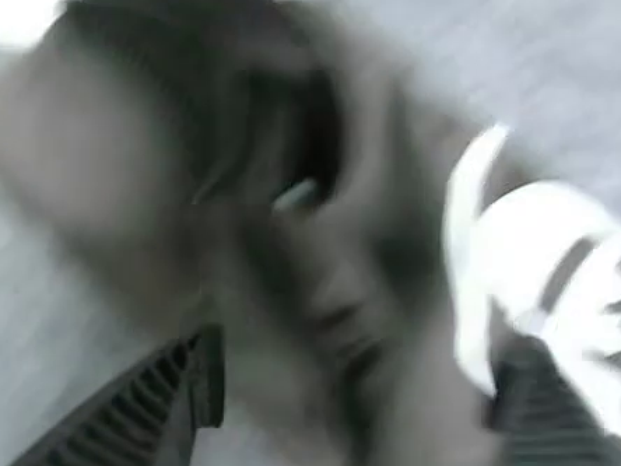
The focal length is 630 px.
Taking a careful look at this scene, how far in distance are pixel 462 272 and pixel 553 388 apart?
85 millimetres

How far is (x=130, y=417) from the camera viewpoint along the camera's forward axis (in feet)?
0.322

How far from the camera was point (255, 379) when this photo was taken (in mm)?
177

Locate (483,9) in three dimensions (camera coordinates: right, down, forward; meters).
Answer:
(0.064, -0.083, 0.237)

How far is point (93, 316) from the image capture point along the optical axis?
184mm

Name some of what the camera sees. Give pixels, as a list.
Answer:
- olive shirt [305,213]

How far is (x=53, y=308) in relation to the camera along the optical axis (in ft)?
0.601

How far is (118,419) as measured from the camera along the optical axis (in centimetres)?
9.7

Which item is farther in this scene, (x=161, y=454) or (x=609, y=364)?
(x=609, y=364)

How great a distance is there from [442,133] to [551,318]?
66 millimetres

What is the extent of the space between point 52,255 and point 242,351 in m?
0.066

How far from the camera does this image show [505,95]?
0.732 feet

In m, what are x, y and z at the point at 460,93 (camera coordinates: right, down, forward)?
(0.052, -0.049, 0.223)

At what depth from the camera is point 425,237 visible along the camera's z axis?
19.0 cm

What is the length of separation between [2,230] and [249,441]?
3.87 inches

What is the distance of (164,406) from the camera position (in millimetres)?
102

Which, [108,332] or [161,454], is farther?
[108,332]

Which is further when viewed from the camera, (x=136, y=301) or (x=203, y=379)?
(x=136, y=301)
